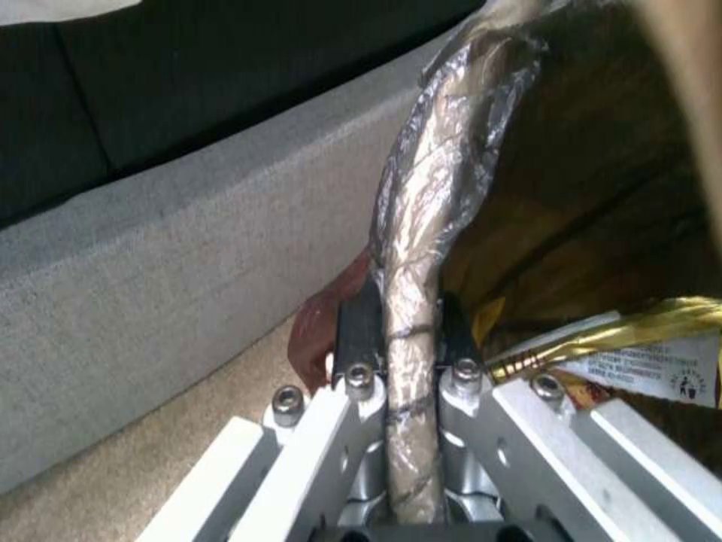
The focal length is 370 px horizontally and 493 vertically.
Could you tell me how far apart the surface at (276, 413) and the surface at (409, 413) really are? [millimetres] No need to be exact. Format: JSON
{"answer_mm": 35}
The surface at (404, 400) to the surface at (404, 452), how far? [millimetres] No need to be exact. Format: JSON
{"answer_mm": 10}
How far does the surface at (374, 424) sit from the surface at (391, 473)? [millimetres] No need to be exact. Format: JSON
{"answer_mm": 12}
How far is the surface at (404, 400) from me, looking through this camera? [millimetres] No need to be exact. Format: JSON
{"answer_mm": 99}
The surface at (409, 413): less than 170 mm from camera? Format: JSON
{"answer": true}
Range to the surface at (404, 452)? [millimetres] No need to be exact. Format: JSON
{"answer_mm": 97}
Tell me if the surface at (596, 122) is beyond 82 mm from the camera. Format: JSON
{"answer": true}
What's the distance from my viewpoint to the surface at (276, 413)? [millimetres] No need to be exact. Format: JSON
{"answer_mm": 96}
